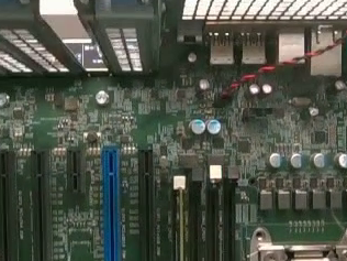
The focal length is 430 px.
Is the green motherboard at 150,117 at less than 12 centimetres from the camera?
nope
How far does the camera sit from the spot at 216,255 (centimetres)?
About 25.1 centimetres from the camera.
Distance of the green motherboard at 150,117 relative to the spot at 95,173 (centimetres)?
It's about 4.6 centimetres.
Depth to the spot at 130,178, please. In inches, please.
Maybe 10.0 inches.
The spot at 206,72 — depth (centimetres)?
Its depth is about 25.8 centimetres.
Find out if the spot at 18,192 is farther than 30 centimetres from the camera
nope
